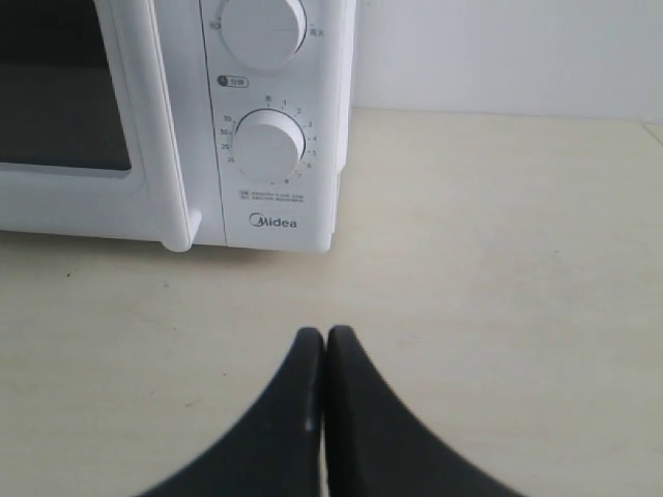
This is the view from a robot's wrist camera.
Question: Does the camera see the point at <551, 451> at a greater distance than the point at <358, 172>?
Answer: no

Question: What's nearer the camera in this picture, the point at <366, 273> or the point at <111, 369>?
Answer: the point at <111, 369>

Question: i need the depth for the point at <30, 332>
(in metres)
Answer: around 0.334 m

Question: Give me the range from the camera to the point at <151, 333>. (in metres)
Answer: around 0.335 m

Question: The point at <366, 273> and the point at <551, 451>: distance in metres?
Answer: around 0.169 m

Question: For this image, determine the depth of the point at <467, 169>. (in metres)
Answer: around 0.528 m

